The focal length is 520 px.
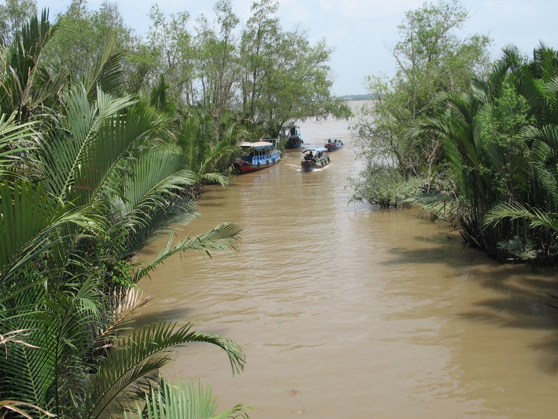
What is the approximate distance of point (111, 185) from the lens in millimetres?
5430

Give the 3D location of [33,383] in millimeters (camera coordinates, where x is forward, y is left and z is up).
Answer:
(3439, 1634, -1153)

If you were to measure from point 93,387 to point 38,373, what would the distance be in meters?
0.51

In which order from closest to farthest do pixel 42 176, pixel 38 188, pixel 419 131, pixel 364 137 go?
1. pixel 38 188
2. pixel 42 176
3. pixel 419 131
4. pixel 364 137

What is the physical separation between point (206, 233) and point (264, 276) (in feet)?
11.0

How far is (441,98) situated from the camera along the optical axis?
11.4 meters

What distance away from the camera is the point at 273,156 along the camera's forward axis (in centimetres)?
3421

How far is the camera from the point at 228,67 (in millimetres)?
32406

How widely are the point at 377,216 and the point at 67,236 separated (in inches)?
519

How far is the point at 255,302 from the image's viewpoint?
8.91 meters

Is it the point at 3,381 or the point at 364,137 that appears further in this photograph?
the point at 364,137

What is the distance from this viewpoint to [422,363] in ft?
21.5

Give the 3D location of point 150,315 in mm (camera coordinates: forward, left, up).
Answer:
(8683, 2139, -1758)

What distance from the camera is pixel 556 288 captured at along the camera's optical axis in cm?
888

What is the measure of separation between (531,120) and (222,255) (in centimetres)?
694

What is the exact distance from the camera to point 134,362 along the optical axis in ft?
12.6

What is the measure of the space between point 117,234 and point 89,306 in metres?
1.66

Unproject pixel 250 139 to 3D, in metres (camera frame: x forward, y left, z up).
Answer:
(33.83, 1.85, 4.52)

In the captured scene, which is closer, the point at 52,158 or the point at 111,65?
the point at 52,158

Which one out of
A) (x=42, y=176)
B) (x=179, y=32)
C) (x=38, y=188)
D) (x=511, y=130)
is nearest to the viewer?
(x=38, y=188)

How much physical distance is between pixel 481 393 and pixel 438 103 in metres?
12.0

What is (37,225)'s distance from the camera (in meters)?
2.57

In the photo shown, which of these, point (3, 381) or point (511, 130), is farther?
point (511, 130)
